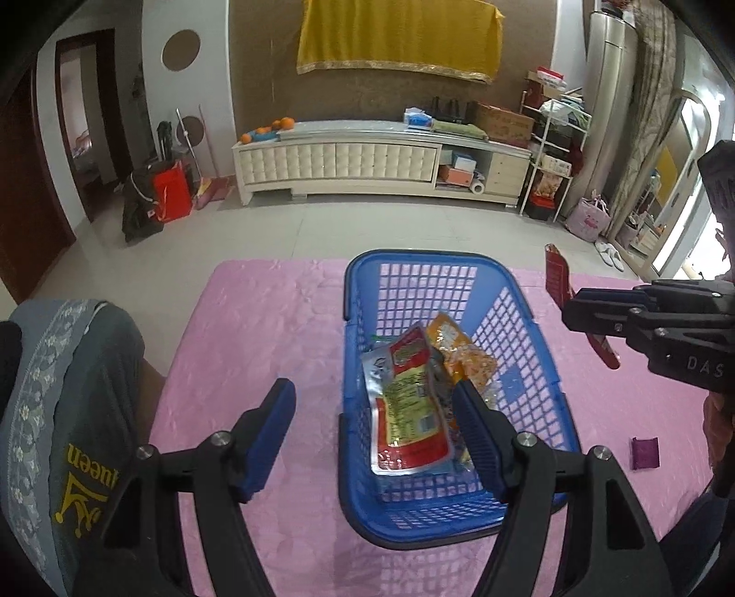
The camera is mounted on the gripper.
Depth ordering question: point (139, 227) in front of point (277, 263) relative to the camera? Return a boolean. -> false
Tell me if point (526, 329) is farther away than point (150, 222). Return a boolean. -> false
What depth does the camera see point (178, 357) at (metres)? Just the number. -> 0.319
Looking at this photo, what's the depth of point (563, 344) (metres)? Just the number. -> 0.367
